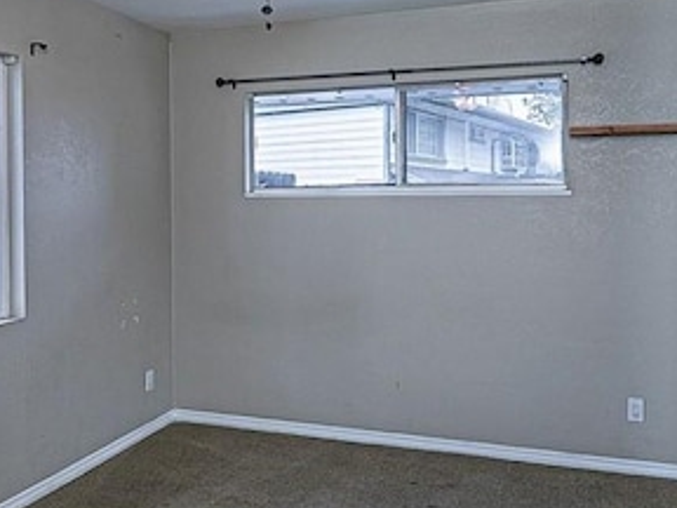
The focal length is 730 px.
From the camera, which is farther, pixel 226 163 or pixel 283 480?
pixel 226 163

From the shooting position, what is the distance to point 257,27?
4.30m

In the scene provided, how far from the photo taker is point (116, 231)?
13.1ft

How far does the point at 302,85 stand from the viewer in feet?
14.0

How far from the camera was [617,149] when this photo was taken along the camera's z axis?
3.76 meters

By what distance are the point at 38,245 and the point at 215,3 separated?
156 cm

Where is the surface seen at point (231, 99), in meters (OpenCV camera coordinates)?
(-0.66, -0.95, 4.40)

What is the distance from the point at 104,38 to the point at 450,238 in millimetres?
2169

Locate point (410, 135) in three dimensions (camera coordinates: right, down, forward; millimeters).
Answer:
(398, -681, 4152)

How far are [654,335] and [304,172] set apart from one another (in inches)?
81.0

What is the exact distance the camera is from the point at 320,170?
4.33 metres

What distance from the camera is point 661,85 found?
3676 millimetres

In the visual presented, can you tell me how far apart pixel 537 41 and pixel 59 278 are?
2.72m

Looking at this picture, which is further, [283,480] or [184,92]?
[184,92]

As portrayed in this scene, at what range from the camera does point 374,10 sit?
13.1 ft

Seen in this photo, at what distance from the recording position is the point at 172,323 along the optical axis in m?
4.60

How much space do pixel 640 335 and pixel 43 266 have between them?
295 centimetres

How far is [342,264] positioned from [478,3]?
1618 mm

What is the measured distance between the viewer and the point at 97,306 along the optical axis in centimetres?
384

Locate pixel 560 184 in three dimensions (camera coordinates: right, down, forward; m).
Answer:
(1.15, -0.37, 3.89)

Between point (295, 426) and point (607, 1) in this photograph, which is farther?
point (295, 426)
